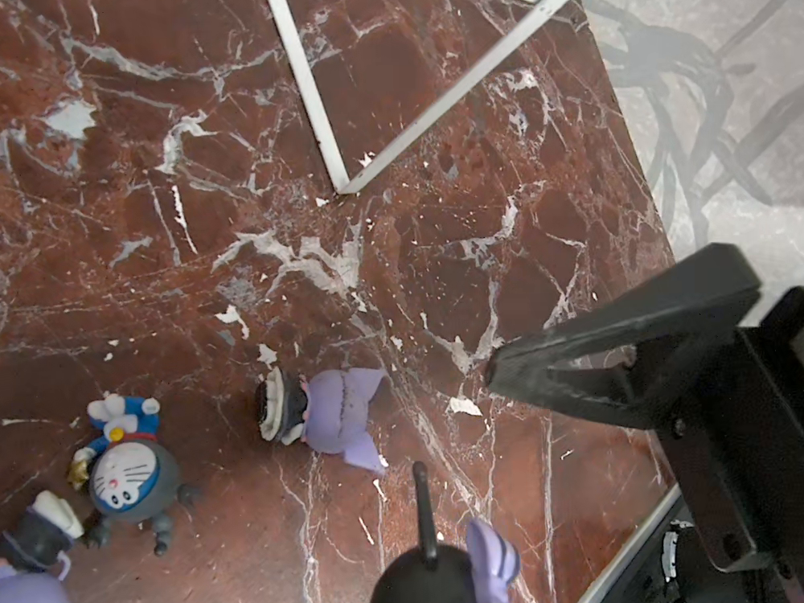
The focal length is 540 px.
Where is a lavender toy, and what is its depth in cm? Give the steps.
Pixel: (318, 412)
Endpoints: (259, 421), (367, 422)
Apparent size = √((367 - 259)² + (422 - 421)²) = 108 px
Actual size ≈ 4.9 cm
Distance = focal length · actual size / apparent size = 540 · 4.9 / 108 = 24.5 cm
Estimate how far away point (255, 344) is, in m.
0.266
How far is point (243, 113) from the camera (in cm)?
29.2
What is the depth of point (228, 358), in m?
0.255
